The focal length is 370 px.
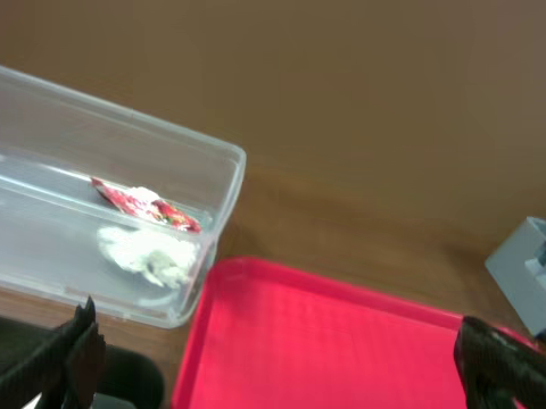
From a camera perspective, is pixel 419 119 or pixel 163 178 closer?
pixel 163 178

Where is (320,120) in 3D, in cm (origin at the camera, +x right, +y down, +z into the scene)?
(7.6, -13.5, 59.5)

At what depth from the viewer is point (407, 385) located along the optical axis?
34.3cm

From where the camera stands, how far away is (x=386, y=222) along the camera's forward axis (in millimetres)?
617

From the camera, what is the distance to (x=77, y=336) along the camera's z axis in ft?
0.280

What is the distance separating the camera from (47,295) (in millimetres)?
302

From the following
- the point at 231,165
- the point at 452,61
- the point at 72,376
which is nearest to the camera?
the point at 72,376

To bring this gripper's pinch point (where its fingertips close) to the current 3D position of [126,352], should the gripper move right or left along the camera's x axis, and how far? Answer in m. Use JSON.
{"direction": "left", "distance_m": 0.097}

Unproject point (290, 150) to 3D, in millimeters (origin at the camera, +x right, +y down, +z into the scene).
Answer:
(30, -91, 623)

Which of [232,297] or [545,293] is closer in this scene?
[232,297]

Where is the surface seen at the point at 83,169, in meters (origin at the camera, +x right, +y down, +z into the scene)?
(-0.225, -0.041, 0.441)

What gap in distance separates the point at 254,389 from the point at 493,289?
1.407 feet

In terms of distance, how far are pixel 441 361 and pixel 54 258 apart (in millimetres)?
388

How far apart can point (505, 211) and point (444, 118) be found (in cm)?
23.5

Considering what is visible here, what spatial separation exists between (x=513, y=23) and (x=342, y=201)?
356mm

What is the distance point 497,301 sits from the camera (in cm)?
52.0

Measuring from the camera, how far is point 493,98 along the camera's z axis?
0.570 metres

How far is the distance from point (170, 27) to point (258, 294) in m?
0.400

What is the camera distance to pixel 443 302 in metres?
0.475

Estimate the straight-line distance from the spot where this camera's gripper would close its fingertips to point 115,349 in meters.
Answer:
0.193

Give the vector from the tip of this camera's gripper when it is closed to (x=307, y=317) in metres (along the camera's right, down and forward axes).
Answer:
(0.035, 0.081, 0.281)

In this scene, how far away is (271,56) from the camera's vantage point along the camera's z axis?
0.547 m

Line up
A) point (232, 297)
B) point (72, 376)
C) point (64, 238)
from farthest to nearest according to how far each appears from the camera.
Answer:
point (232, 297) → point (64, 238) → point (72, 376)

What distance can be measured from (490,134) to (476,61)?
0.127 m

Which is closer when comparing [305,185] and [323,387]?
[323,387]

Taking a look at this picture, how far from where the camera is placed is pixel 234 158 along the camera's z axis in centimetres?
40.5

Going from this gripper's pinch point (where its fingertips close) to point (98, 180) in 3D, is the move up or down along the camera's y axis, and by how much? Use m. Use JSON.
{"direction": "up", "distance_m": 0.062}
